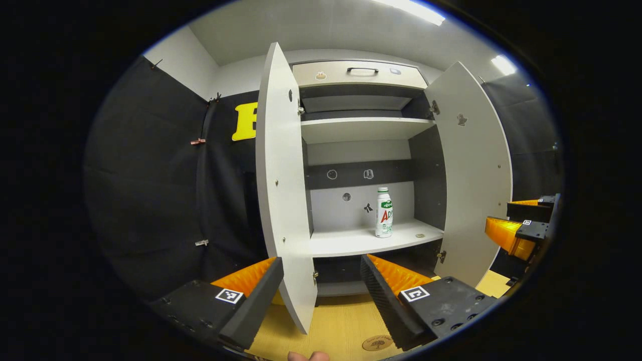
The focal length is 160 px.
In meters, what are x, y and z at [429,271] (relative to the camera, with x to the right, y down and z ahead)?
(0.440, 0.408, 0.442)

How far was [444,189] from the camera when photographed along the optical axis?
1.434 feet

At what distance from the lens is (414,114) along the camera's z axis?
548 mm

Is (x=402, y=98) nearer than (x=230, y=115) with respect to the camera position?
Yes

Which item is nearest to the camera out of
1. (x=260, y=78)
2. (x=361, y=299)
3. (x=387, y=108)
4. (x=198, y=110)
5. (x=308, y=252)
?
(x=308, y=252)

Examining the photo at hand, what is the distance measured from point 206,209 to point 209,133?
1.881 ft

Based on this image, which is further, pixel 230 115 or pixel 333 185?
pixel 230 115

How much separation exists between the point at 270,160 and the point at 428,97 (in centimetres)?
59.7

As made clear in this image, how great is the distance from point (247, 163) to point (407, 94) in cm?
93.6

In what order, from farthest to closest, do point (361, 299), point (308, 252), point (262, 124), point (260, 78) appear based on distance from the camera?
point (260, 78) → point (361, 299) → point (308, 252) → point (262, 124)

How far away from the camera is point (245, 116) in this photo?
35.80 inches

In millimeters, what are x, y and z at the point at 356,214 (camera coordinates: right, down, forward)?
(164, 164, 697)

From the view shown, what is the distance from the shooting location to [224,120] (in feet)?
2.900

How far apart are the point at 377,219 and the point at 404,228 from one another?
0.502 ft

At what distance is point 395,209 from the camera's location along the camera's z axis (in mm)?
689

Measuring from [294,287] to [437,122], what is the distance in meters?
0.654

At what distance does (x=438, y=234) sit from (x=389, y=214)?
207 millimetres

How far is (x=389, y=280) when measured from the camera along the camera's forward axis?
91mm

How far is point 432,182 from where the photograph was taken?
516mm

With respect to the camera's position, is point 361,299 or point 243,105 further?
point 243,105

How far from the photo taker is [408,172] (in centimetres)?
69.0

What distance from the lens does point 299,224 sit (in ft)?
1.075

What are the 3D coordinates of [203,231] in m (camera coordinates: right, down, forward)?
(-0.733, 0.350, 0.769)
